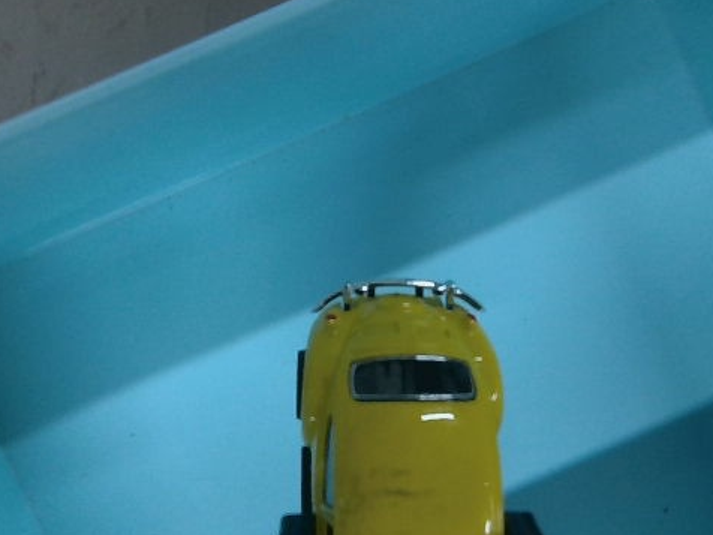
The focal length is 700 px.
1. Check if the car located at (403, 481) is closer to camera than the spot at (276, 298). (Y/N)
Y
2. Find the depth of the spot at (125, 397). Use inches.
10.5 in
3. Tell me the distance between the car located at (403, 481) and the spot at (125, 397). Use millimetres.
165 mm
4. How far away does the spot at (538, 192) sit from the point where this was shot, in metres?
0.276 m
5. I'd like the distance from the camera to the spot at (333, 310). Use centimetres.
16.5 cm
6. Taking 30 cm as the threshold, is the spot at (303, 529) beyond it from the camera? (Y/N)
N
